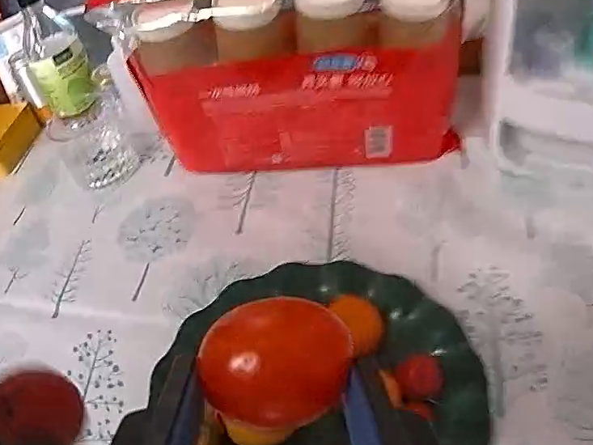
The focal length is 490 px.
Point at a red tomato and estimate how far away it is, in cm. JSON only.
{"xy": [276, 362], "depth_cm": 10.5}
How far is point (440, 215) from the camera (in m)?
0.43
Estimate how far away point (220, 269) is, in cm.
43.2
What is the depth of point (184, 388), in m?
0.10
